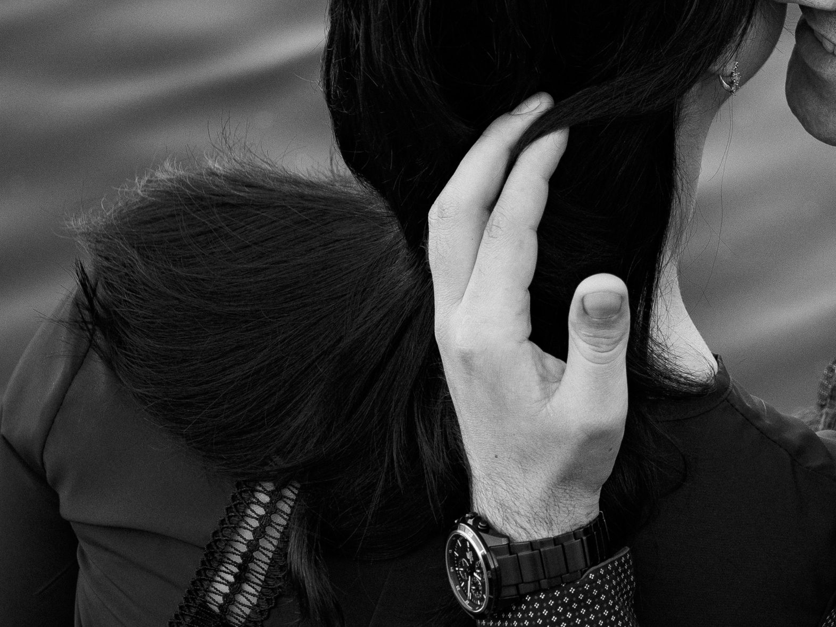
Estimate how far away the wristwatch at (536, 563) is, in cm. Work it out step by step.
Edge pixels: (445, 556), (605, 556)
Real size ≈ 6.8 cm
Size in pixels = 605 - 445 = 160 px
Focal length ≈ 3140 px
Depth = focal length * real size / size in pixels = 3140 * 6.8 / 160 = 133.4 cm
